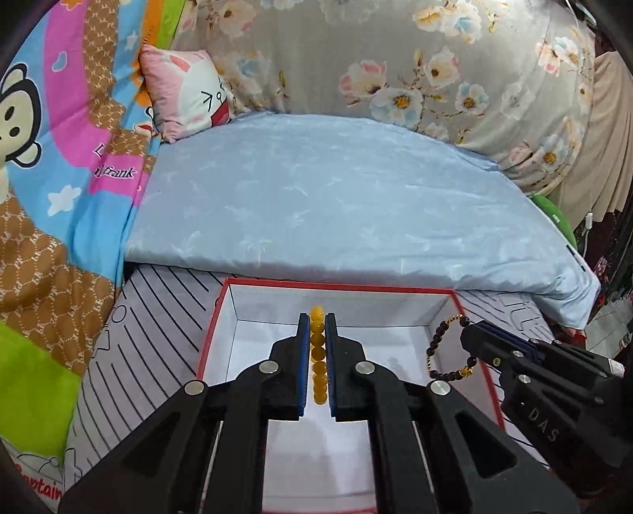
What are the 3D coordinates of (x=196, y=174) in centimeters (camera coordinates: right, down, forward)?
(-22.7, -15.5, 40.2)

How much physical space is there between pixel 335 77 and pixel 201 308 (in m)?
0.897

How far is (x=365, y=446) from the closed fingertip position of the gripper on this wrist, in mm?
136

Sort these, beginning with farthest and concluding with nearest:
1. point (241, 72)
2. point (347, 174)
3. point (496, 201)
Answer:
point (241, 72), point (496, 201), point (347, 174)

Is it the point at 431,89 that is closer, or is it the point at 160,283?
the point at 160,283

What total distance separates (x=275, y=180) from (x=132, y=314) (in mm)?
315

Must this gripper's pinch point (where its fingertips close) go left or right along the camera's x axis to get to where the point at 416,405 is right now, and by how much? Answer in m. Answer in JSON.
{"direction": "right", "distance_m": 0.030}

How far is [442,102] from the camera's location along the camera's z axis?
29.50 inches

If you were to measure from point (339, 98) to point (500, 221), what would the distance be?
722mm

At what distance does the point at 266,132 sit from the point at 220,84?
11.98 inches

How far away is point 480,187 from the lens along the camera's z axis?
633 mm

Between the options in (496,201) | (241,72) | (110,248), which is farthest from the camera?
(241,72)

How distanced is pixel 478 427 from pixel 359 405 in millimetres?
36

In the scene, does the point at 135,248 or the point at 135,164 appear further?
the point at 135,164

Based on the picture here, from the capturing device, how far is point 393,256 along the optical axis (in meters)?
0.300

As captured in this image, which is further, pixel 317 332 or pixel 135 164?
pixel 135 164

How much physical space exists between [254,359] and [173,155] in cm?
52.4

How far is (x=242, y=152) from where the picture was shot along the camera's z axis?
50.8cm

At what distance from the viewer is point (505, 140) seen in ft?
2.477

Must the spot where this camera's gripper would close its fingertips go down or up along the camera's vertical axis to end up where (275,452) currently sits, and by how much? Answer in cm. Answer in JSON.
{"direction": "down", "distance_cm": 12.3}

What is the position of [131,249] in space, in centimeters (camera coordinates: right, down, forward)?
(-24.2, -1.0, 25.0)

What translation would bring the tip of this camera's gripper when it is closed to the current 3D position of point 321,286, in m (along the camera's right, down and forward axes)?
(0.005, -0.009, 0.084)

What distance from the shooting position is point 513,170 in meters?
0.823

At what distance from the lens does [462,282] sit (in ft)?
0.969

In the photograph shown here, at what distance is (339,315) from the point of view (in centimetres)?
23.8

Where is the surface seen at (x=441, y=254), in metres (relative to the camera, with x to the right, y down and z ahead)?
(0.176, -0.004, 0.314)

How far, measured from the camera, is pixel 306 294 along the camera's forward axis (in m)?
0.217
